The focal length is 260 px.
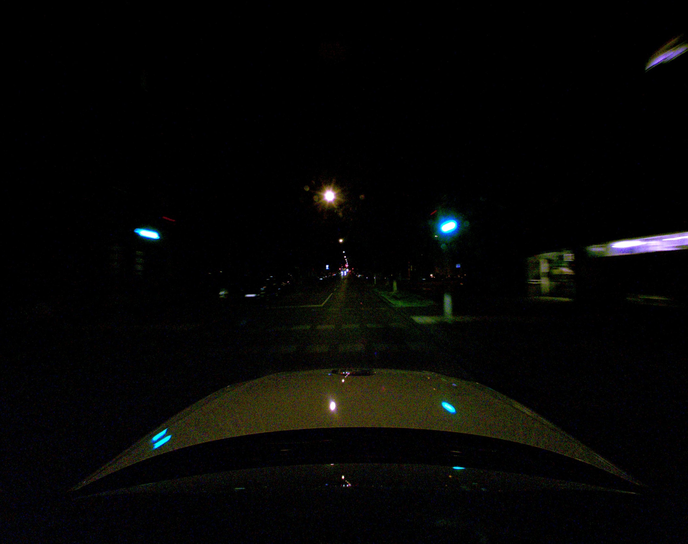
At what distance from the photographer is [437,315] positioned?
8323 mm

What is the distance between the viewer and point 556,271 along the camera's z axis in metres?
14.7

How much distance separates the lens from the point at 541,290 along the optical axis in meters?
13.7

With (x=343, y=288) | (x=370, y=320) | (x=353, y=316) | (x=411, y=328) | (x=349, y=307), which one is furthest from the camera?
(x=343, y=288)

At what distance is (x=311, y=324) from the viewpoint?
25.2 ft

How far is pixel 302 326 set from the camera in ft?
24.2

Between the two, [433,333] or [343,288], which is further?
[343,288]

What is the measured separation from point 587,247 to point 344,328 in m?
10.8

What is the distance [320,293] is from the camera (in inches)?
783

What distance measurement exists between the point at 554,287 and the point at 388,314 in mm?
9883

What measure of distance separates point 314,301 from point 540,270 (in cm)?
1226

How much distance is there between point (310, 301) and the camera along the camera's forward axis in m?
13.9

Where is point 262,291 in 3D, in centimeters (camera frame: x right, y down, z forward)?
(-489, 117, 1449)

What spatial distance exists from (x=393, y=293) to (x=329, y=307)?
6336 mm

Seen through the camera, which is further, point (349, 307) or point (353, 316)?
point (349, 307)

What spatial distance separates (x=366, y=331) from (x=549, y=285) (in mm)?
13499

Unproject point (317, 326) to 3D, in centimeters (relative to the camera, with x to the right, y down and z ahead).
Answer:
(-89, 158, 735)

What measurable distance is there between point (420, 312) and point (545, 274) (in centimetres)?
931

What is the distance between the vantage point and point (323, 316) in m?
9.17

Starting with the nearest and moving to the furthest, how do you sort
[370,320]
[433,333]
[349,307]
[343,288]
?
[433,333] → [370,320] → [349,307] → [343,288]

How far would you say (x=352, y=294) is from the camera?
60.7 feet

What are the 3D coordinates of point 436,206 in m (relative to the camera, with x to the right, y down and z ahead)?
(2.53, -1.82, 7.42)
